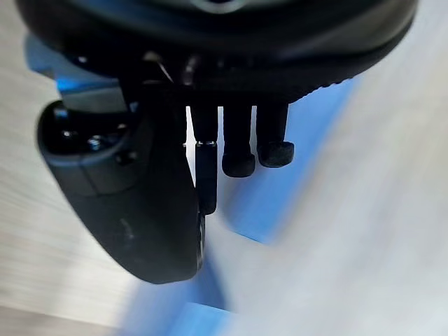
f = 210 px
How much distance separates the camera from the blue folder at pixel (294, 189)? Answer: 16.4 cm
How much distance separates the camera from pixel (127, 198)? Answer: 5.4 cm
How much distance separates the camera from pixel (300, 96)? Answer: 8.3 cm
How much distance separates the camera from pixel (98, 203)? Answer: 5.2 cm
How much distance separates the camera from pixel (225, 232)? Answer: 19.8 cm
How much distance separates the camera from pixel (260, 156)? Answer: 12.4 cm
